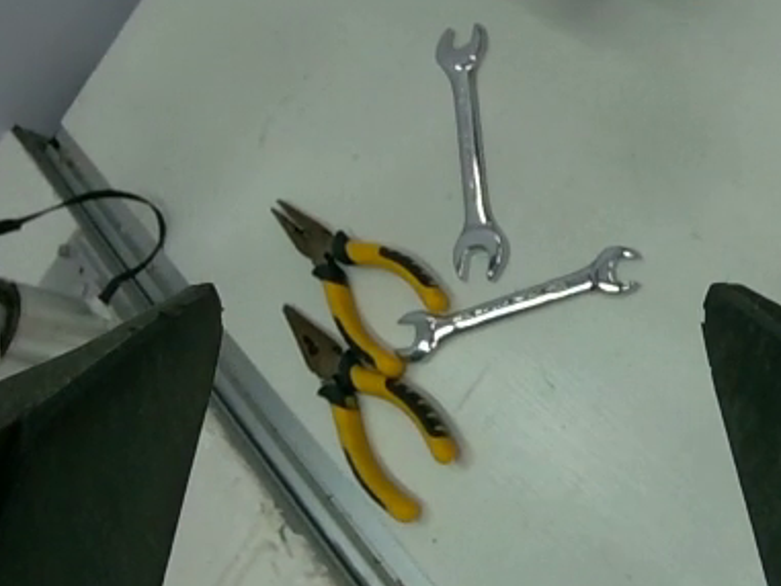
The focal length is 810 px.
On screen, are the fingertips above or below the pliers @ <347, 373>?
Above
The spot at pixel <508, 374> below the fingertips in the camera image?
Yes
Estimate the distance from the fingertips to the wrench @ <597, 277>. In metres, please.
0.272 metres
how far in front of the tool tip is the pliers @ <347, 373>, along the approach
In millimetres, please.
142 millimetres
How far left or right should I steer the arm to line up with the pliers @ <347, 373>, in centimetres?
Left by 6.6 centimetres
